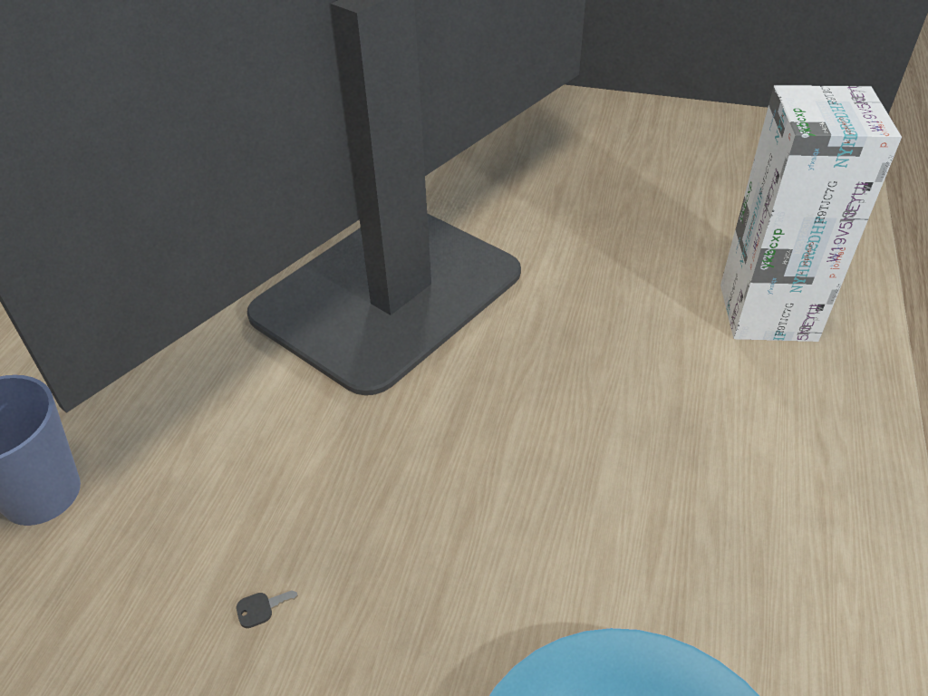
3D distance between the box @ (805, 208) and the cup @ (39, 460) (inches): 22.6
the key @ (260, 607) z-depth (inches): 21.2
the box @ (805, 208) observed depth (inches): 24.1
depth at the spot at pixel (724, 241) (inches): 31.8
